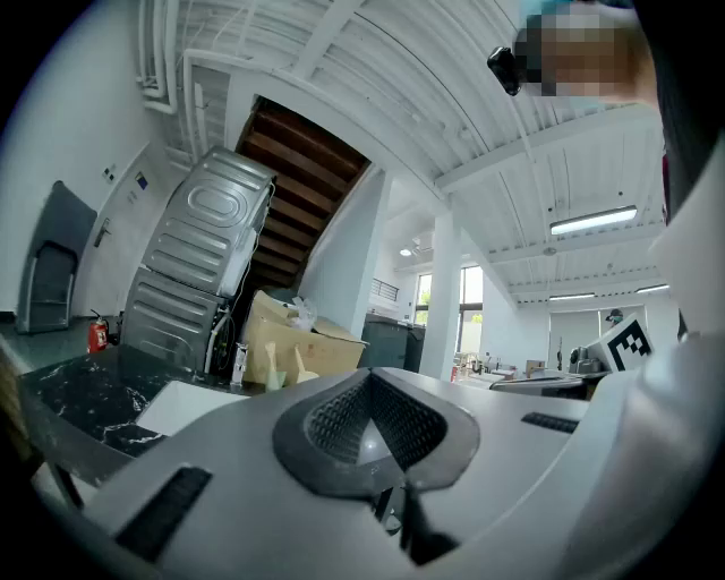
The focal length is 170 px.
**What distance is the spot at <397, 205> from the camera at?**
2.52 m

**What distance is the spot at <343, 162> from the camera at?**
1.50 m

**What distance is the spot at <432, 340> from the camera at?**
1.52 m

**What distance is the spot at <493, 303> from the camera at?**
5.05 m

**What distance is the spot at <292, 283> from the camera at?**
2.55 m

